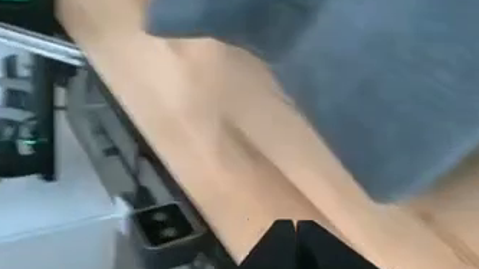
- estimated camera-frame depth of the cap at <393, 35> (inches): 5.9
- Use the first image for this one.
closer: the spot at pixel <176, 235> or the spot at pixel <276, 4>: spot at pixel <276, 4>
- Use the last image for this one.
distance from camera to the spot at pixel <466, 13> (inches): 5.4
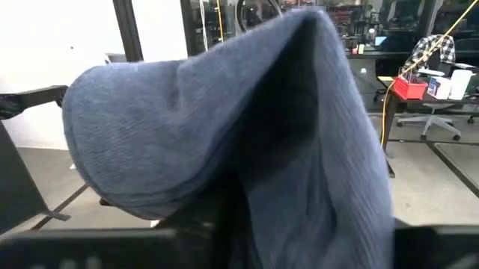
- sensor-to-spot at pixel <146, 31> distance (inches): 123.7
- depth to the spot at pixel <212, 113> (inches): 3.0
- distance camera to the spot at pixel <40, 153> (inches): 130.6
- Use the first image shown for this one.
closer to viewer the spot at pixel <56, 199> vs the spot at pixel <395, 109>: spot at pixel <395, 109>
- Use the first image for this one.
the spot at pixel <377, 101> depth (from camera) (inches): 6.3
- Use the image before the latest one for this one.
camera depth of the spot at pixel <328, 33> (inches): 6.6
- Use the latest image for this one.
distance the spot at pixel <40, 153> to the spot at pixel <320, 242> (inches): 170.2
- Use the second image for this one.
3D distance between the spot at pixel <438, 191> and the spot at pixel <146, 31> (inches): 145.6
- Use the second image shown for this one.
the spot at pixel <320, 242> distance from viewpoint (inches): 2.9
